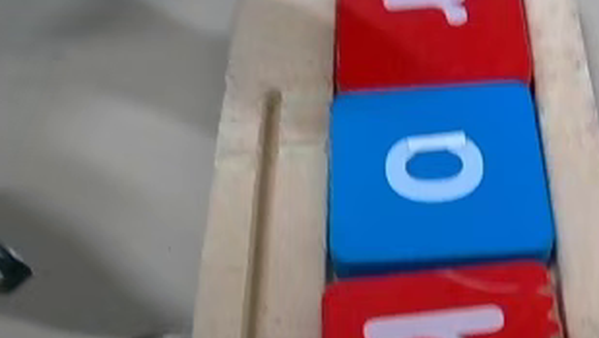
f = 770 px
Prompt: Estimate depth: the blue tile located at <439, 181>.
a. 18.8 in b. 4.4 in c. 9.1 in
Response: b

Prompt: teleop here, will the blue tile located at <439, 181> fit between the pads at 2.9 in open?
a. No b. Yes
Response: b

